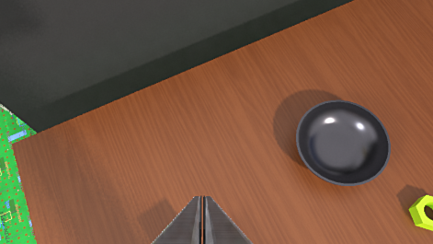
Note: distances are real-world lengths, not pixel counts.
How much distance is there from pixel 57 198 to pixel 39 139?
0.103 metres

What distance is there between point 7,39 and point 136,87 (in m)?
0.281

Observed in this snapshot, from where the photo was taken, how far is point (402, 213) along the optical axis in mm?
493

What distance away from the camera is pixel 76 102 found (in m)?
0.696

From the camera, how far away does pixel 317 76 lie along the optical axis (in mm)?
584

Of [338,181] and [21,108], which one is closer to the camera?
[338,181]

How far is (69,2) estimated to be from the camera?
496mm

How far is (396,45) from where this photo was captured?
60.5 cm

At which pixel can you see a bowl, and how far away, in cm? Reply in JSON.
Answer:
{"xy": [343, 143], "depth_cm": 53.2}

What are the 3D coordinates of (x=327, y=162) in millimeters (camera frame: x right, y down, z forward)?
(160, 59, 520)

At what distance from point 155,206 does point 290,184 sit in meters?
0.194

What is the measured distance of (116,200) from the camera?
19.91 inches

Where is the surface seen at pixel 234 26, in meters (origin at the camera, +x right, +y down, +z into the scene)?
(0.034, -0.190, 0.719)

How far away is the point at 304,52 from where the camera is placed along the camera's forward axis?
603 millimetres

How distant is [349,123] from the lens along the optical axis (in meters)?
0.539

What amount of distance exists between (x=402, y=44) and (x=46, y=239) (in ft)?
2.065
